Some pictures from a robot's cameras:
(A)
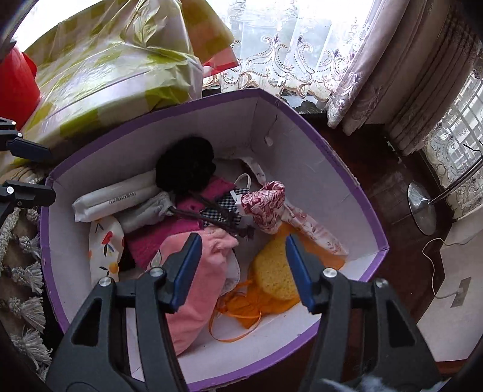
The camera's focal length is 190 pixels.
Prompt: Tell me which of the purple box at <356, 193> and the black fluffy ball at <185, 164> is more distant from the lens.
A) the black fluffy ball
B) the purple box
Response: A)

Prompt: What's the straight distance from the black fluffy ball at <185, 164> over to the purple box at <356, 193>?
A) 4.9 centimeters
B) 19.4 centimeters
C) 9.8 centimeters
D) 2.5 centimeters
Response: B)

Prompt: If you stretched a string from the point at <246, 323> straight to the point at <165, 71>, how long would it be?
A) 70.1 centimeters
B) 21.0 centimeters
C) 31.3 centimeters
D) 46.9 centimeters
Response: C)

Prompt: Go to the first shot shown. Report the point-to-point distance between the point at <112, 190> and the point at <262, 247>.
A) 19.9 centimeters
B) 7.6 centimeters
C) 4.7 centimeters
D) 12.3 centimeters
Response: A)

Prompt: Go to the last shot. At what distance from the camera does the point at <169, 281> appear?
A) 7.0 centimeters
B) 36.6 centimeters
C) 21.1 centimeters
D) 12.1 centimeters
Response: A)

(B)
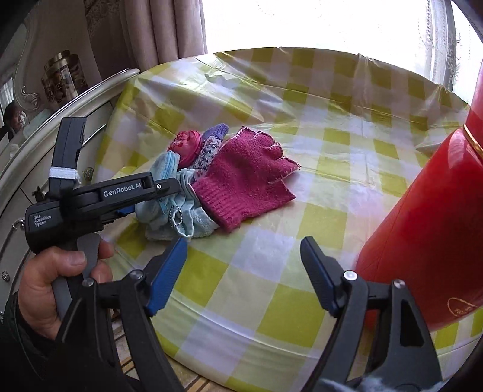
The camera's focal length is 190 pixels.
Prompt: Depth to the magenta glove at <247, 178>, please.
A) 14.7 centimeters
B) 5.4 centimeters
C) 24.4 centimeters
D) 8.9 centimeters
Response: C)

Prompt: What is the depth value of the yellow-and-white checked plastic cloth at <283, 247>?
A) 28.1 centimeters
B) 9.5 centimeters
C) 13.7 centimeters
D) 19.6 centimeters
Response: D)

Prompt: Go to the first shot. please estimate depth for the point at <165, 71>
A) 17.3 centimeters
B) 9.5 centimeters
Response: A)

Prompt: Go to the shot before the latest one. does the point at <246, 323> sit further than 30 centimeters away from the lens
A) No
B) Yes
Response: A)

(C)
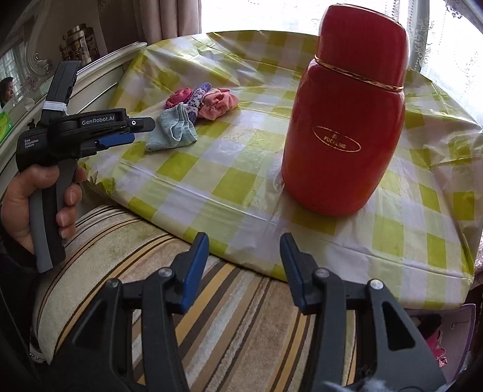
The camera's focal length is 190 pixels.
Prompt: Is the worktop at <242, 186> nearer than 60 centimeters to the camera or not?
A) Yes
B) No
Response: A)

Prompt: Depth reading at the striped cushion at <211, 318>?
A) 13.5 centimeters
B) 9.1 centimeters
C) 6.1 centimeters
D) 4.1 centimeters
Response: A)

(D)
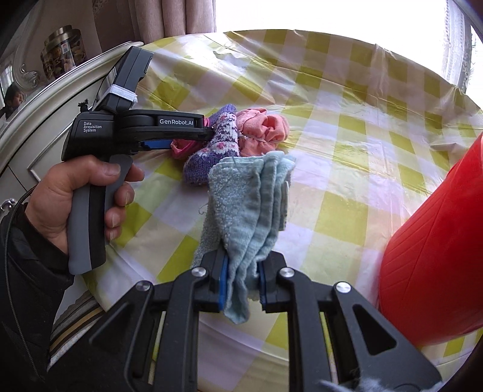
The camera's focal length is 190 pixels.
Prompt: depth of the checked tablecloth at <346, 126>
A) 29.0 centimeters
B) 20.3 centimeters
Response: A)

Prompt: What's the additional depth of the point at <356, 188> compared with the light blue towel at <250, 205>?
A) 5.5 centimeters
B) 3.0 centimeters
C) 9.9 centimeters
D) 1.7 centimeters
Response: C)

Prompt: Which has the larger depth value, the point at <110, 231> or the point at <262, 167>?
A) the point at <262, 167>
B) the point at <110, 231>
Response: B)

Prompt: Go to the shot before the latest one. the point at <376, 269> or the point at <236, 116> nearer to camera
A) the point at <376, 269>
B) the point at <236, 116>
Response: A)

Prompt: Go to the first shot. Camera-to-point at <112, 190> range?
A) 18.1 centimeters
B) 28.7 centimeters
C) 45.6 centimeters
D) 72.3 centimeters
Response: A)

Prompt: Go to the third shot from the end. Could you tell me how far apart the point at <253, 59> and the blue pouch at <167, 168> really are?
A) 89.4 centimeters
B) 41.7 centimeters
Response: B)

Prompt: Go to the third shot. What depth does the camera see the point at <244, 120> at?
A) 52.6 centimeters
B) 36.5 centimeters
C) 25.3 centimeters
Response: B)

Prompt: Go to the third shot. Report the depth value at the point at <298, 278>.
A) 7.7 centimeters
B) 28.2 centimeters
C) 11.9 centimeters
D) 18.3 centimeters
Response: A)

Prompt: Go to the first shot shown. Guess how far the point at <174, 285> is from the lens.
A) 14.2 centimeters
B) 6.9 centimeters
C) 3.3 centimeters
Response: B)

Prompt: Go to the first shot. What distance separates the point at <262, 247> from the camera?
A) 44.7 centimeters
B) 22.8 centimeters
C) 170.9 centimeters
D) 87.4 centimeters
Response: B)

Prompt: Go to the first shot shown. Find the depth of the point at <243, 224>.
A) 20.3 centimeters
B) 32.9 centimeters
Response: A)

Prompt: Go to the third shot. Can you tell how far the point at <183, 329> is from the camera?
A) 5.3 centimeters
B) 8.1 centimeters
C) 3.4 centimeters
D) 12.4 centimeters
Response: D)

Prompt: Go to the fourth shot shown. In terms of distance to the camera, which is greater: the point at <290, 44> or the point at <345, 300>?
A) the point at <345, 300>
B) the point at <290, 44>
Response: B)

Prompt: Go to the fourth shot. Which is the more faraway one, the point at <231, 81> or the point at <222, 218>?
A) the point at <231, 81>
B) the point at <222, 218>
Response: A)

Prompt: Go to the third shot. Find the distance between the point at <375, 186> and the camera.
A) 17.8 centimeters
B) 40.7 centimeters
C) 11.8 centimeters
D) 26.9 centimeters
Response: A)

